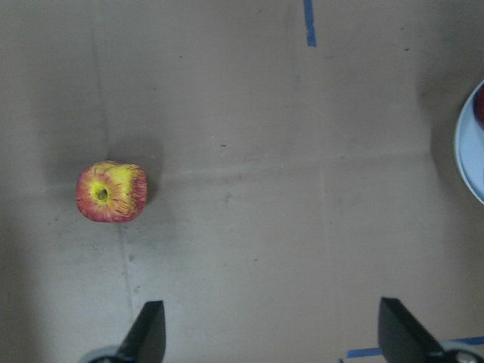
**What's the remaining forward stroke to the plate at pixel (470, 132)? I need it in cm.**
25.0 cm

**Determine if the plate is positioned left of the end effector. True or false?**
False

**As viewed from the wrist camera, by how much is the plate above or below the gripper's line? I need it in cm.**
9.2 cm up

